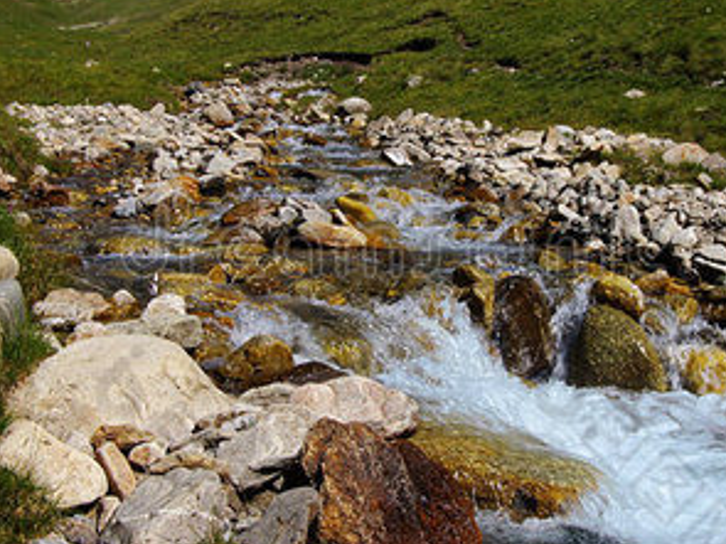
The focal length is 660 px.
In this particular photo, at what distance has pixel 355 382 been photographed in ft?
25.0

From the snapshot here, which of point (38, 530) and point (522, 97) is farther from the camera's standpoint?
point (522, 97)

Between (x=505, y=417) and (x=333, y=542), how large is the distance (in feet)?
12.6

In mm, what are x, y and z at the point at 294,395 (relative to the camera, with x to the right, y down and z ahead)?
(-709, 1302, 7309)

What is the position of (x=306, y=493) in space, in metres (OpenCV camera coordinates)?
(-0.42, 1.74, 5.44)

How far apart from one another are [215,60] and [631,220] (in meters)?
38.1

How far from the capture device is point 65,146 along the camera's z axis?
65.2 ft

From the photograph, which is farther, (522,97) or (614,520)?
(522,97)

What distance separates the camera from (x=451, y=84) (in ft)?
95.9

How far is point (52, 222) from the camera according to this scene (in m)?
14.0

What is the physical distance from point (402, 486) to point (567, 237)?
335 inches

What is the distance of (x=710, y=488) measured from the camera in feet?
23.6

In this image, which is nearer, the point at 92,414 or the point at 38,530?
the point at 38,530

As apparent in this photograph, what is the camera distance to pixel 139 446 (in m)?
5.89

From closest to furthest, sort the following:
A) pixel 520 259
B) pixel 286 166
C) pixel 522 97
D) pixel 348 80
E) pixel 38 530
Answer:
pixel 38 530, pixel 520 259, pixel 286 166, pixel 522 97, pixel 348 80

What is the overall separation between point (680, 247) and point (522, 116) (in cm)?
1265

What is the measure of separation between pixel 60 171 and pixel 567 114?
15618 millimetres

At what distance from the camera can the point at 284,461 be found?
5874 millimetres

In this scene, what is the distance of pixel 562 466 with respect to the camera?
7.30 m

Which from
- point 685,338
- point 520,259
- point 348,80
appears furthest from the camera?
point 348,80

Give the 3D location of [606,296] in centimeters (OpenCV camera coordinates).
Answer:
(384, 37, 1015)

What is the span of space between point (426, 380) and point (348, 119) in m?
22.2

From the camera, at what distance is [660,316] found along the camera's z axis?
33.0ft
